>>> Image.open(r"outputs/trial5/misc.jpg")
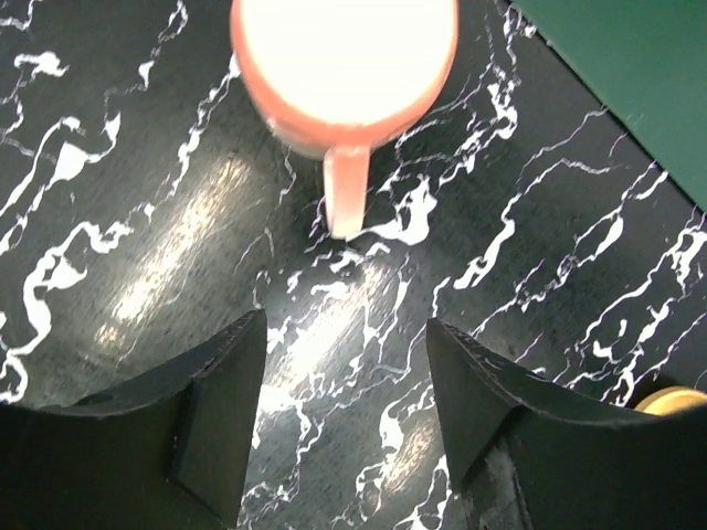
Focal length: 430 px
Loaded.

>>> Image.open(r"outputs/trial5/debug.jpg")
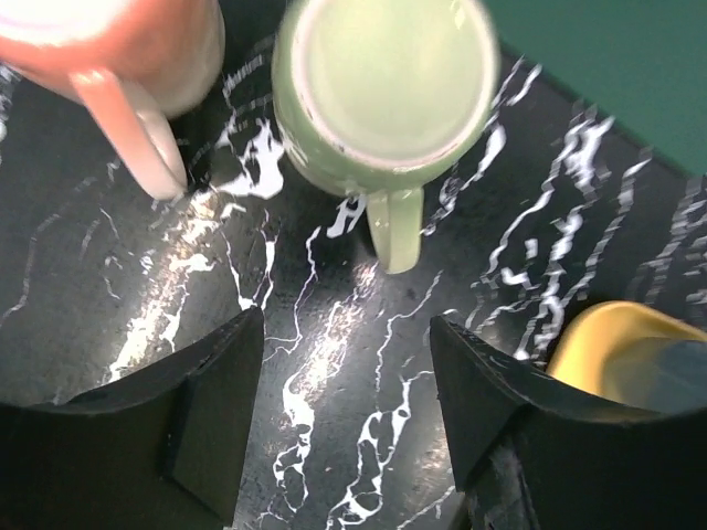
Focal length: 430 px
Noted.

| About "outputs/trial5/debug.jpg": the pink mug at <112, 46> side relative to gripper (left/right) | Left |
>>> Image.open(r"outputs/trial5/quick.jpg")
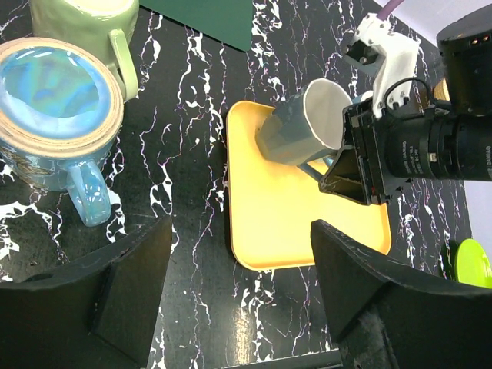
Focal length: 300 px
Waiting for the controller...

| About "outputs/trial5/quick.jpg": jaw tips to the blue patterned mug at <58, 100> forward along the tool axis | 8.4 cm |
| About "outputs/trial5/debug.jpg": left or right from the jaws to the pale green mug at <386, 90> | Right |
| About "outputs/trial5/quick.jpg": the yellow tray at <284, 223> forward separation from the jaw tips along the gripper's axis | 14.5 cm |
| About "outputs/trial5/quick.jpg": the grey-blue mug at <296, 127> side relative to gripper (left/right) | Right |
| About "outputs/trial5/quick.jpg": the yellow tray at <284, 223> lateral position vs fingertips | Right: 5.2 cm |
